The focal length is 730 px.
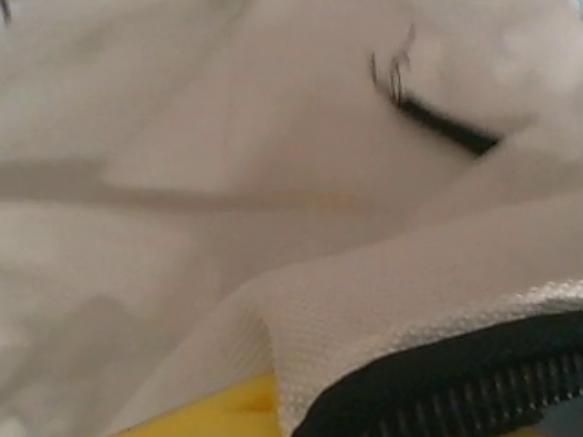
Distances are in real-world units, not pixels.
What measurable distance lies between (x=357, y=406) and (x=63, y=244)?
0.29 metres

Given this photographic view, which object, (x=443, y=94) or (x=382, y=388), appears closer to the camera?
(x=382, y=388)

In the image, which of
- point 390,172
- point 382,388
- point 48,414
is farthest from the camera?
point 390,172

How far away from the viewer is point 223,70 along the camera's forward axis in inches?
14.58

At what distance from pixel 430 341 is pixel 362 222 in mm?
265

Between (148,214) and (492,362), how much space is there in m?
0.29

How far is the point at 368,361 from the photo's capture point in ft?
0.23

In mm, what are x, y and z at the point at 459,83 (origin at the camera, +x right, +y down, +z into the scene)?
(85, -68, 358)

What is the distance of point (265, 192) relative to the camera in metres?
0.34

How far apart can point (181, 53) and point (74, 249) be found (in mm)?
116

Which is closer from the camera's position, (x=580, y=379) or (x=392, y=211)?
(x=580, y=379)

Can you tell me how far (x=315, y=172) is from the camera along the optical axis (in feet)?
1.14

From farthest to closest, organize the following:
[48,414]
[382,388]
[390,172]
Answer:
1. [390,172]
2. [48,414]
3. [382,388]

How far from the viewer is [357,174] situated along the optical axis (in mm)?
345

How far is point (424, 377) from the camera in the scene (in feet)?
0.22

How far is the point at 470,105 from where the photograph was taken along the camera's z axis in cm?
35.3

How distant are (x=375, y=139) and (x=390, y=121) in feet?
0.04

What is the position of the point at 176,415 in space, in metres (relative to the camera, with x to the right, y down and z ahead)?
(-0.012, 0.021, 0.080)

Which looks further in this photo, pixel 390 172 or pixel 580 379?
pixel 390 172

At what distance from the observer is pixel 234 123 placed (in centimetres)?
35.7

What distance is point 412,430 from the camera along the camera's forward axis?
0.07m

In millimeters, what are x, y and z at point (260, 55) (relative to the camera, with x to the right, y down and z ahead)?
(-16, -85, 373)

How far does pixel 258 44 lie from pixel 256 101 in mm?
36
